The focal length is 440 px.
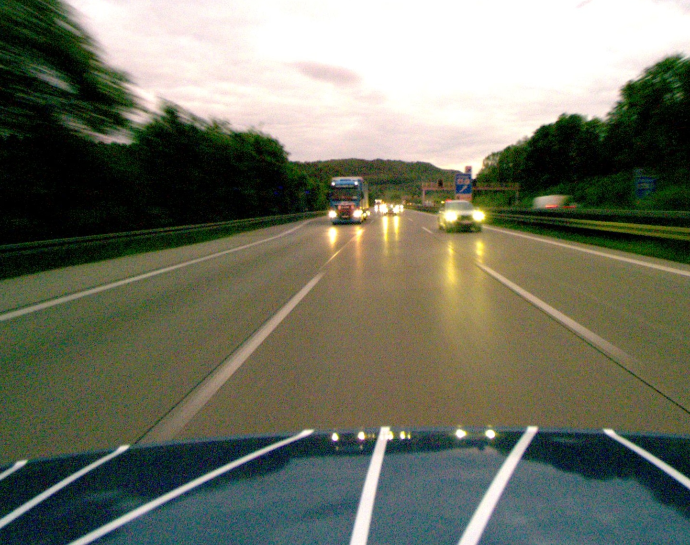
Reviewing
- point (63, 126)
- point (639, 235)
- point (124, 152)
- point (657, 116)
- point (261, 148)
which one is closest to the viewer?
point (639, 235)

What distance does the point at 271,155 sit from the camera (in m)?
49.0

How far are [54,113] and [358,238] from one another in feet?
50.8

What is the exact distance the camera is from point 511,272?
9783 millimetres

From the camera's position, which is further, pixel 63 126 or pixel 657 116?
pixel 657 116

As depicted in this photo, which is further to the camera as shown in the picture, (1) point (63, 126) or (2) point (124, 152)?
(2) point (124, 152)

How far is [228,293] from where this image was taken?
29.1 ft

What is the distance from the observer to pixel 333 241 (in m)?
20.2

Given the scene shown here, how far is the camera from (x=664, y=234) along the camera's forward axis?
1095cm

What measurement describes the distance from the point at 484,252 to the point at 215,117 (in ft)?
105

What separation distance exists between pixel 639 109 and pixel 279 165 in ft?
186

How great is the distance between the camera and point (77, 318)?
24.3 ft

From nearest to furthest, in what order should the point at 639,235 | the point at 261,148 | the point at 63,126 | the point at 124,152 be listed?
1. the point at 639,235
2. the point at 63,126
3. the point at 124,152
4. the point at 261,148

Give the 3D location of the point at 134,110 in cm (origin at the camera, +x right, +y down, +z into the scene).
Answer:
(-1130, -881, 2370)

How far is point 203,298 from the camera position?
850cm

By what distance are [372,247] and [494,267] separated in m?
6.44

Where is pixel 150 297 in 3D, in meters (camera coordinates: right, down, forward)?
(-3.67, 0.42, 8.90)

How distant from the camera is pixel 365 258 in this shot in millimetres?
13355

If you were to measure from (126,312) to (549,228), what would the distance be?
18432 millimetres

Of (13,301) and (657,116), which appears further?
(657,116)

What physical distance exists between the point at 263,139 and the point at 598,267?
4283cm

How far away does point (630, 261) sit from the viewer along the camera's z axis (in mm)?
10724

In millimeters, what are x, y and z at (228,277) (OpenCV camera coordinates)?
(-2744, 74, 10818)
